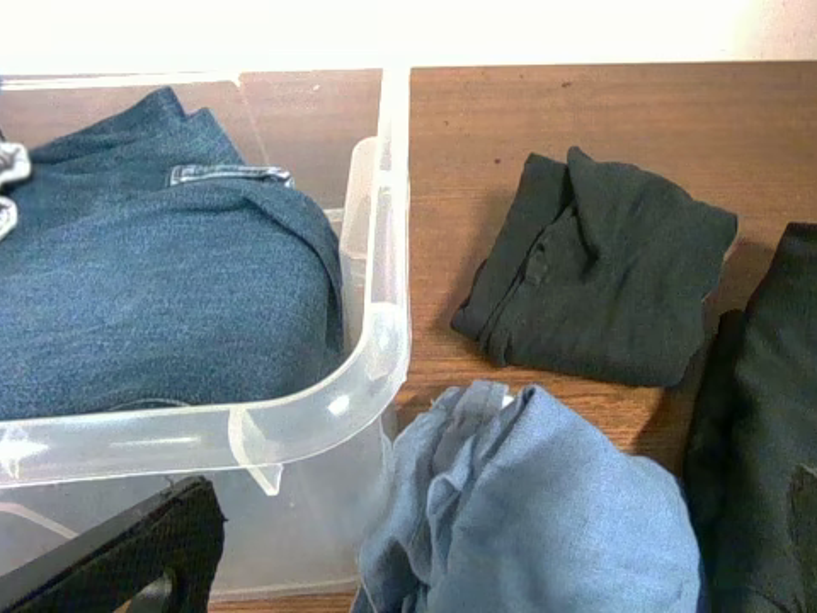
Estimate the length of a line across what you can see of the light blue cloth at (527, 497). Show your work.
Physical span: about 10.2 cm
Endpoints: (390, 497), (681, 497)
Span in the image = 681 - 390 = 291 px
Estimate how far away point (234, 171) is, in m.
0.295
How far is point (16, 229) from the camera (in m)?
0.262
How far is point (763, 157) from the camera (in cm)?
44.5
